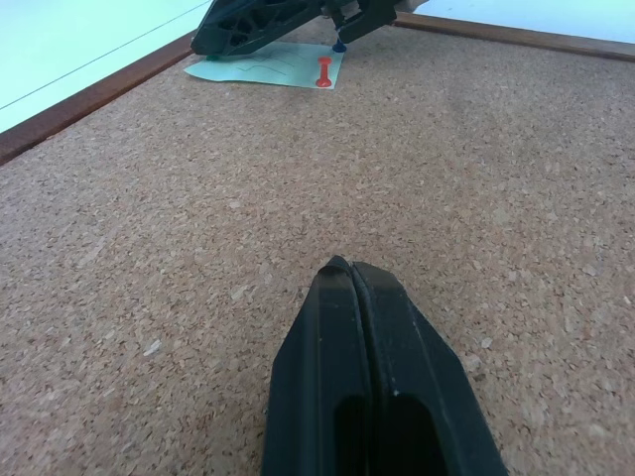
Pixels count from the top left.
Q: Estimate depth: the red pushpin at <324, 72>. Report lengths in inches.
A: 7.7 inches
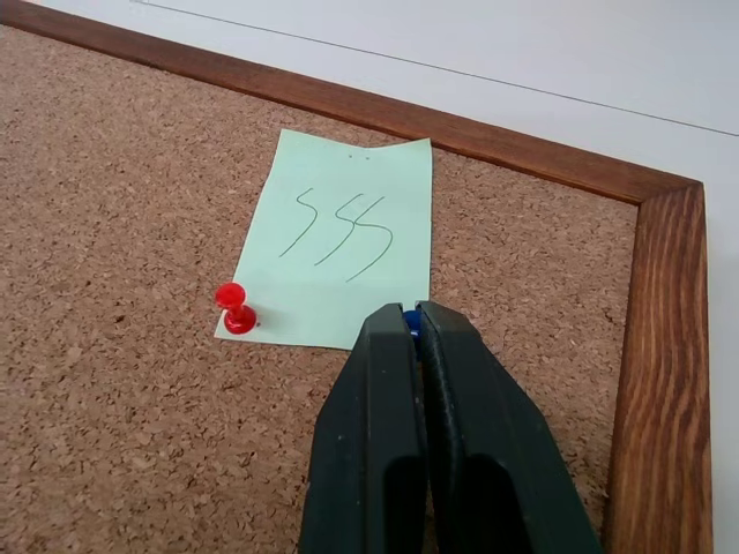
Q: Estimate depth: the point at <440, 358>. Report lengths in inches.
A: 3.0 inches
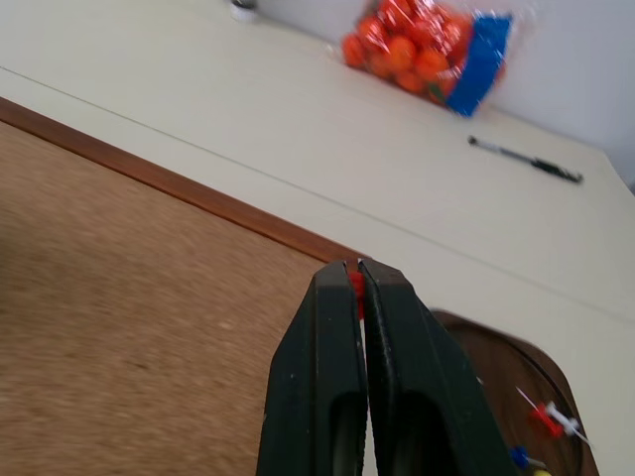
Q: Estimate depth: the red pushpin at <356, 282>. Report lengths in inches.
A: 3.4 inches
